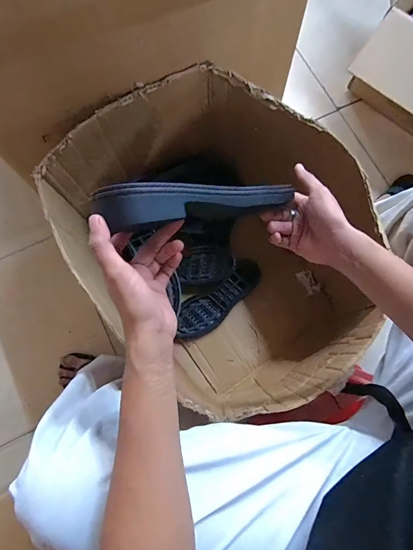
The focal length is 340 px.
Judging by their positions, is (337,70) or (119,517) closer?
(119,517)

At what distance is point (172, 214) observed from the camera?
1.048 ft

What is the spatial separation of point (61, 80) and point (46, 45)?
5.0cm

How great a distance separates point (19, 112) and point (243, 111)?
14.39 inches

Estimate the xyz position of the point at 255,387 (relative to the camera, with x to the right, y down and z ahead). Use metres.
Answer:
(0.105, 0.239, 0.724)

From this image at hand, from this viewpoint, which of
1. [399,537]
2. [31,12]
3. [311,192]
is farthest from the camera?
[31,12]

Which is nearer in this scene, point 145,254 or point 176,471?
point 176,471

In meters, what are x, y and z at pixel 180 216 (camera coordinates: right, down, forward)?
(-0.025, -0.055, 0.320)

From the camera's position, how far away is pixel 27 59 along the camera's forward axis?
50.7 centimetres

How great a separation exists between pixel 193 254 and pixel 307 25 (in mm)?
795

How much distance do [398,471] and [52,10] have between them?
0.70m

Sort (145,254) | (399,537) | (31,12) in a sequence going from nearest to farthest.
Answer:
1. (399,537)
2. (145,254)
3. (31,12)

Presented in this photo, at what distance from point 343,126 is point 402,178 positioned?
21.0cm

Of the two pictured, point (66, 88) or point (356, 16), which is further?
point (356, 16)

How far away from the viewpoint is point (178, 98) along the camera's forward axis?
23.59 inches

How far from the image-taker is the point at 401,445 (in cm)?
34.6

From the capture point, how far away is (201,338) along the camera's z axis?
2.562 ft

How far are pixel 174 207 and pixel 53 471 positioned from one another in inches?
10.52

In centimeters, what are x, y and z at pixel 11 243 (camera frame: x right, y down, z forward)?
(-50.2, -8.2, 88.2)

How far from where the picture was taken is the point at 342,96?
0.94m

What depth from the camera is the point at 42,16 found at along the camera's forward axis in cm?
48.5

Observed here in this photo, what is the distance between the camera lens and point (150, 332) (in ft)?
0.96

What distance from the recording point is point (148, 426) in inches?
11.27
